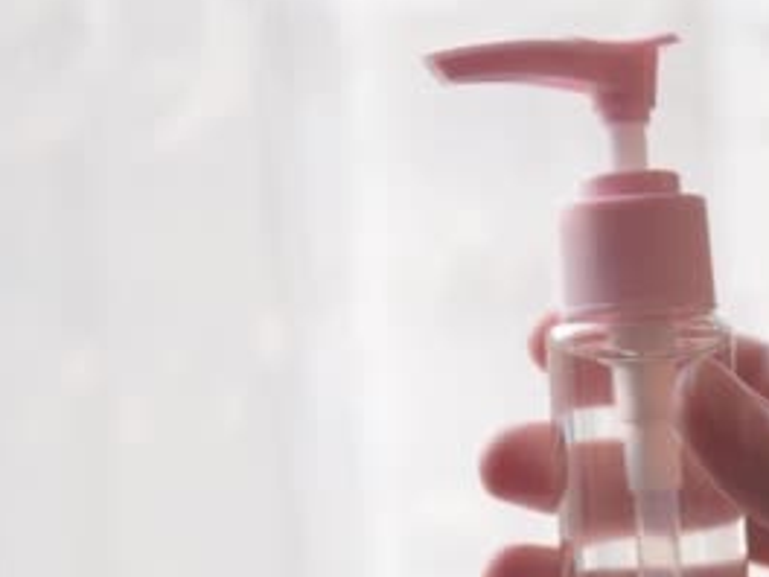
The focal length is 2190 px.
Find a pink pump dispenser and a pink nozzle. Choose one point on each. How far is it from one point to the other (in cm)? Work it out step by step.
Pink pump dispenser: at (627, 397), depth ≈ 39.8 cm
Pink nozzle: at (624, 202), depth ≈ 38.1 cm
Difference in the image plane ≈ 3.4 cm
Depth difference = 39.8 - 38.1 = 1.7 cm
Distance = √(difference in the image plane² + depth difference²) = √(3.4² + 1.7²) = 3.8 cm
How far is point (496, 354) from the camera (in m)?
0.441
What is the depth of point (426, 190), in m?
0.428
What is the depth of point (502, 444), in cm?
43.0
